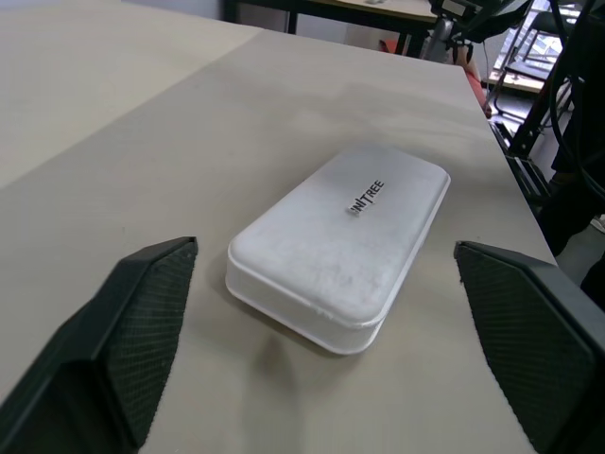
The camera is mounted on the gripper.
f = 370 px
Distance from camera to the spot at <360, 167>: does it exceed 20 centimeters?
Yes
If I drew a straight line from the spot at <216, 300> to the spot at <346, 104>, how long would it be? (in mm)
Around 359 millimeters
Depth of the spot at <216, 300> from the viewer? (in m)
Around 0.194 meters
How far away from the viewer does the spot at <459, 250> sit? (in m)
Around 0.103 meters
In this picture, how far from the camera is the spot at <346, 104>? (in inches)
Around 18.8 inches
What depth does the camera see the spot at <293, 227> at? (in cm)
Around 20.6 centimeters
